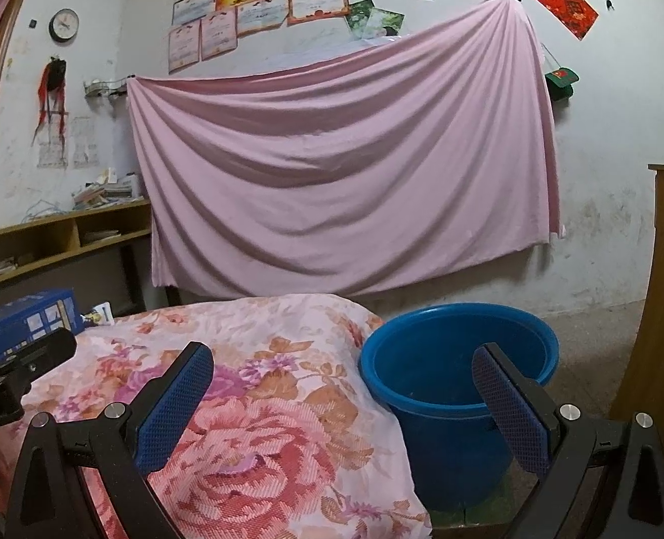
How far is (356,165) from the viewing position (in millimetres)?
1135

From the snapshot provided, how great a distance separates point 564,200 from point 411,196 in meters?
0.718

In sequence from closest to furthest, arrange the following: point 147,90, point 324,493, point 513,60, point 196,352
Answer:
point 196,352 → point 324,493 → point 513,60 → point 147,90

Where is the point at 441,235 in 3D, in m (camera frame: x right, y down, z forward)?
(0.411, -0.127, 1.121)

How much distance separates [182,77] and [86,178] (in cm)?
70.0

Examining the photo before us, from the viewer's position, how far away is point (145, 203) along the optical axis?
46.80 inches

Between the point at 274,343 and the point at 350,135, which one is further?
the point at 350,135

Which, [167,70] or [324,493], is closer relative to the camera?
[324,493]

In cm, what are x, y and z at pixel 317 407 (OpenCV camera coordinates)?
(-1.2, 11.5, 24.2)

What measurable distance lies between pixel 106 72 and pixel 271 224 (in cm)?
137.8

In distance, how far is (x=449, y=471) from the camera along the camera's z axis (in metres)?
0.309

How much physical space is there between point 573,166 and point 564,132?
0.508ft

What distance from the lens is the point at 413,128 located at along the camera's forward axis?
1066mm

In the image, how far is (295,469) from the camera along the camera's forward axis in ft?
0.557

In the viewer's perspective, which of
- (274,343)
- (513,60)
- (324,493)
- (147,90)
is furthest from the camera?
(147,90)

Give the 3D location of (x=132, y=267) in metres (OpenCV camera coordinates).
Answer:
(-1.095, 0.003, 1.463)

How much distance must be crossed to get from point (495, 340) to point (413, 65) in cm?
105.6

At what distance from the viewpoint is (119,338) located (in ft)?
1.178

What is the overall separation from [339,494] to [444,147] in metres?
1.162

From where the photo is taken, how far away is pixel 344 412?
24.9 cm

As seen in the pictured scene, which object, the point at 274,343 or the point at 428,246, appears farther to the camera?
the point at 428,246

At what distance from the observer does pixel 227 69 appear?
44.80 inches

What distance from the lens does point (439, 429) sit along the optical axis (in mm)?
274
